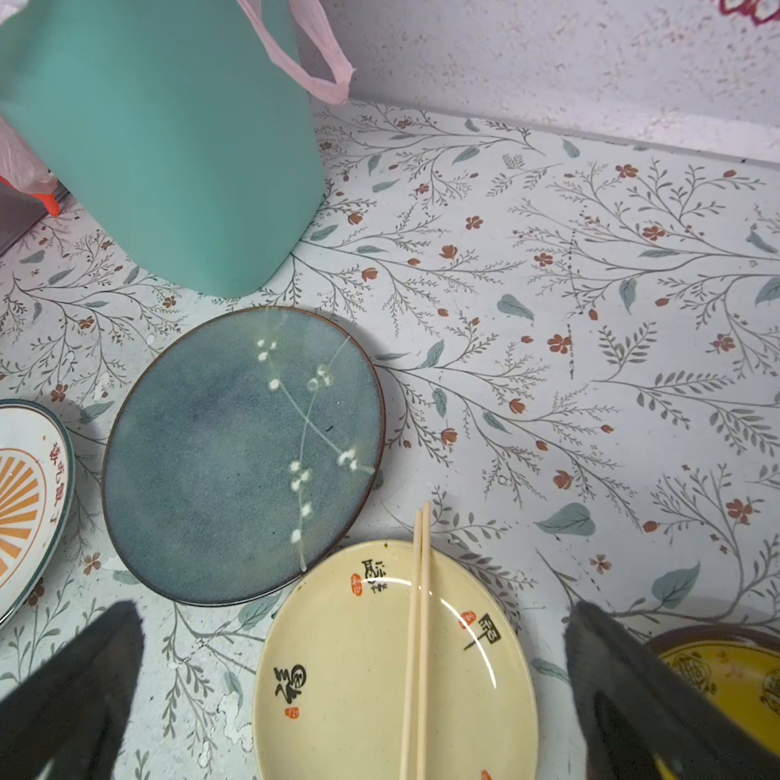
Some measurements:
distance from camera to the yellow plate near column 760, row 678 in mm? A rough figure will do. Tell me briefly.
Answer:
It's roughly 218 mm from the lens.
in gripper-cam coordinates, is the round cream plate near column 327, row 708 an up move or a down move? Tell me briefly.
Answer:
Shift down, then it points at the round cream plate near column 327, row 708.
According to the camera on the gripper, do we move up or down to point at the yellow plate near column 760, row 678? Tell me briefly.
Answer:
Nudge it down.
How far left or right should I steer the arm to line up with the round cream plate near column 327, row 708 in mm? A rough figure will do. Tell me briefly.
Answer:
Close to 17 mm left.
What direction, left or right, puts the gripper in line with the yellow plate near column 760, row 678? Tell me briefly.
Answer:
Pretty sure it's right.
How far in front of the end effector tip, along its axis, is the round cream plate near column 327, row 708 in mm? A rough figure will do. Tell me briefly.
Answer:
That'd be 83 mm.
